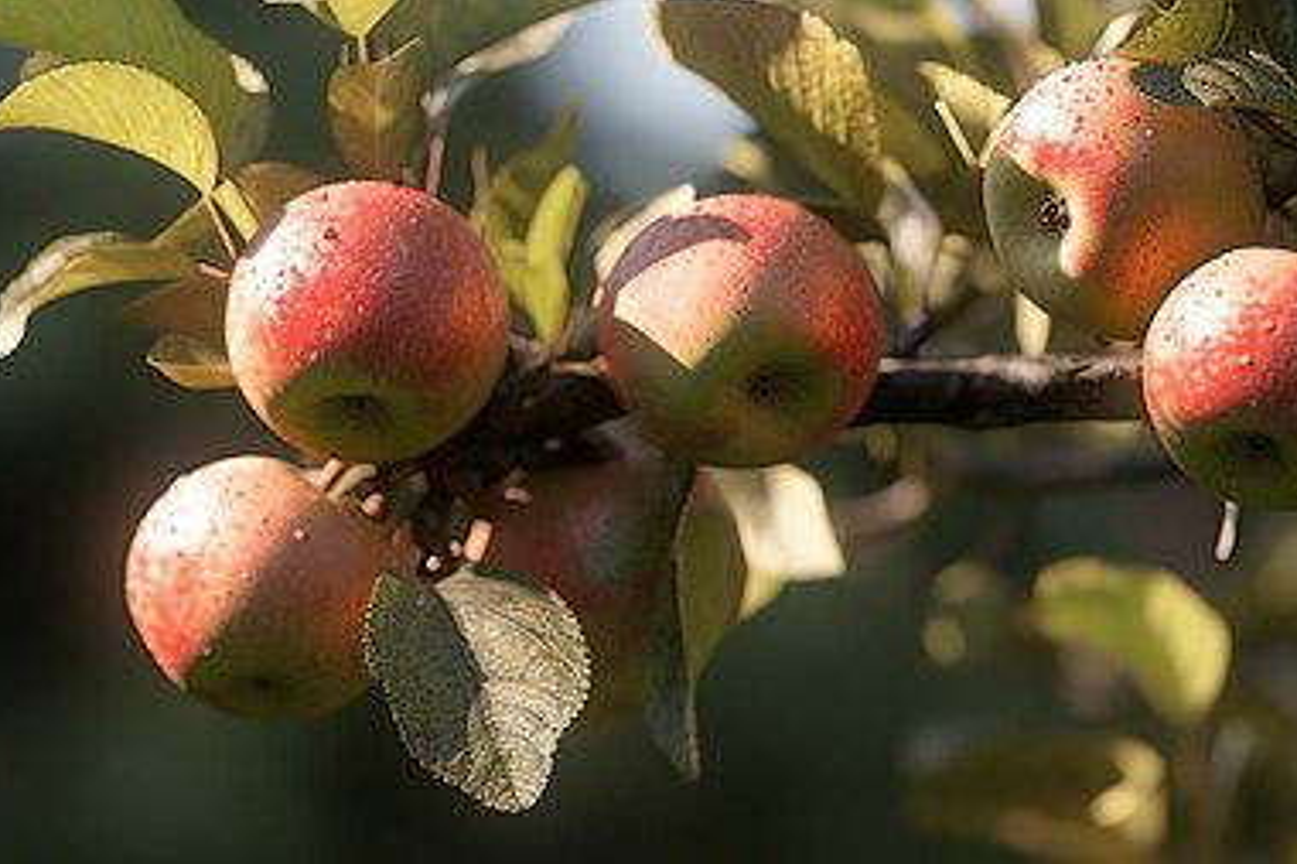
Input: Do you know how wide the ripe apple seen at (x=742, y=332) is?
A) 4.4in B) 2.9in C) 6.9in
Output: B
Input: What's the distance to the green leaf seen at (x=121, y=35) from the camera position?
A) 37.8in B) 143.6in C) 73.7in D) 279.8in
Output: A
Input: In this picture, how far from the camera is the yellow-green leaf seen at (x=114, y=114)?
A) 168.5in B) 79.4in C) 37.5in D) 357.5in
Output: C
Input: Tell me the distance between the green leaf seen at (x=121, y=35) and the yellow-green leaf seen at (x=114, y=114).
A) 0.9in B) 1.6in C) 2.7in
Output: A
